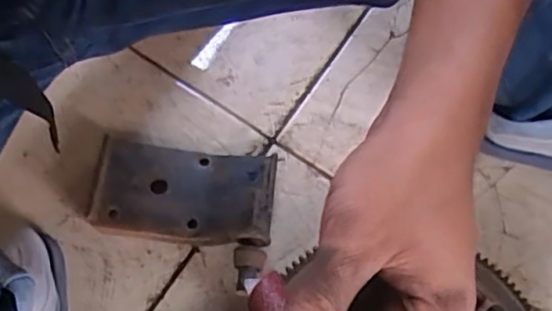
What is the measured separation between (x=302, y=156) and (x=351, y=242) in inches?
20.11

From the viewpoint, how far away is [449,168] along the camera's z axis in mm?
245

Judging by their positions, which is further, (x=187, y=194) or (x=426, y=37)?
(x=187, y=194)

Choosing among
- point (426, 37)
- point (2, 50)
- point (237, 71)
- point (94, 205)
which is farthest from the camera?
point (237, 71)

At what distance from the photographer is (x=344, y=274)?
225mm

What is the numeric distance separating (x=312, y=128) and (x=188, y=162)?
15.4cm

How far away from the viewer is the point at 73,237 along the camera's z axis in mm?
710

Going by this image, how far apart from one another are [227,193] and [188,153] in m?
0.073

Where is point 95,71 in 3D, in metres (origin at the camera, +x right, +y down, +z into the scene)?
(-0.222, -0.103, 0.761)

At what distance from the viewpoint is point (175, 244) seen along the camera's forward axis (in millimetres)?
695

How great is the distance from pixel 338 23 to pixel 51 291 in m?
0.463

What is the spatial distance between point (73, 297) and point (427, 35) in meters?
0.559

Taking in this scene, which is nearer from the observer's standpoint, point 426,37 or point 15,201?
point 426,37

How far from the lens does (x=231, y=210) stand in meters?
0.685

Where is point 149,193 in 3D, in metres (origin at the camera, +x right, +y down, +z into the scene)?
(-0.143, 0.043, 0.703)

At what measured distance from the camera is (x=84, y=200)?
2.300 feet

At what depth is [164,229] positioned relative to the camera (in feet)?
2.255

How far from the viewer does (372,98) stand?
763 millimetres

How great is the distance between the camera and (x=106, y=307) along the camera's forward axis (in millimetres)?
692

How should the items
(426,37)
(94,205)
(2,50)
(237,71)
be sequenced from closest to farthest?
(426,37), (2,50), (94,205), (237,71)

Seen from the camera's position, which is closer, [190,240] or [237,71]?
[190,240]

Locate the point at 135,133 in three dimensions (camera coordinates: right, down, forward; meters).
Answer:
(-0.170, -0.026, 0.748)

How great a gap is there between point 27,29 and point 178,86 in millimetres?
308
